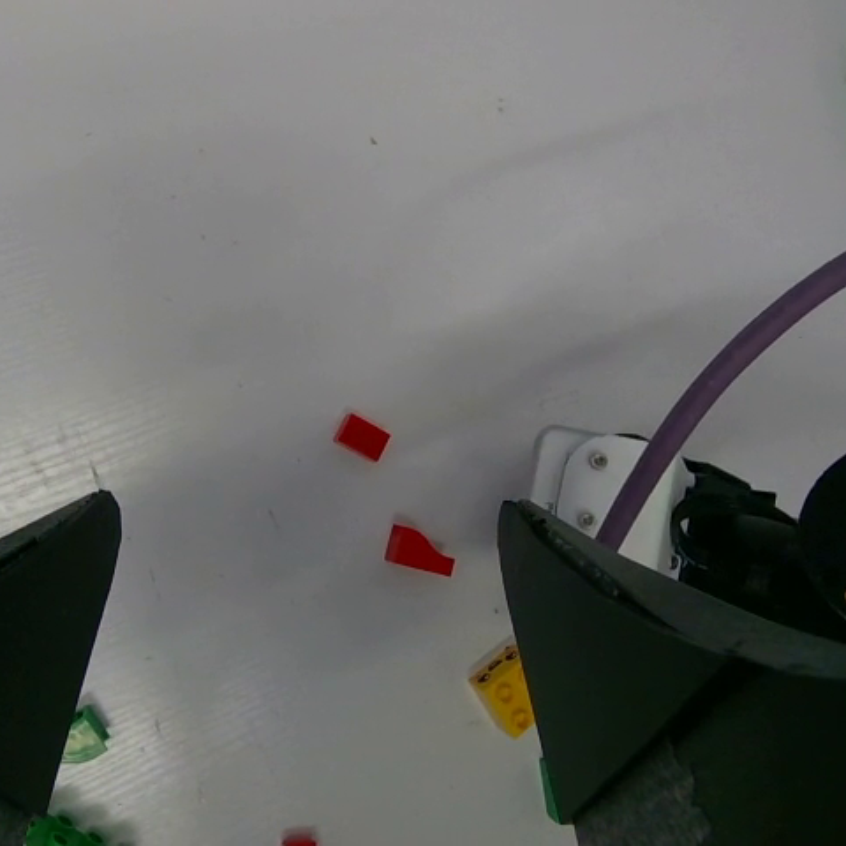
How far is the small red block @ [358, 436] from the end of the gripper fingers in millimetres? 202mm
